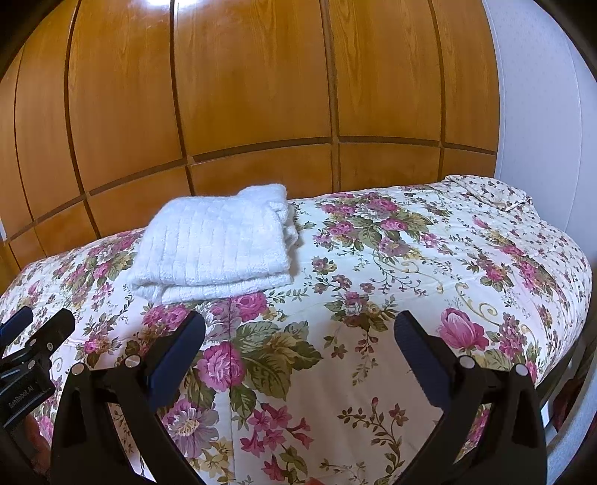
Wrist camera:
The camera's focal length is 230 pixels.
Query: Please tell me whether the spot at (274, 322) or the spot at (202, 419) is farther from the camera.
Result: The spot at (274, 322), by depth.
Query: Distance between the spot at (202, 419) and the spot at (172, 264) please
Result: About 7.3 inches, straight-line.
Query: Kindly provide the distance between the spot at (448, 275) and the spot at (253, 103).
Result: About 21.4 inches, straight-line.
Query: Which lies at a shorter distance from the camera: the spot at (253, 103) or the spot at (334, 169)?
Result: The spot at (253, 103) is the nearer one.
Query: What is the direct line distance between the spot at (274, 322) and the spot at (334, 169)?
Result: I get 19.1 inches.
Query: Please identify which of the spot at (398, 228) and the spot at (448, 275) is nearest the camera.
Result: The spot at (448, 275) is the nearer one.
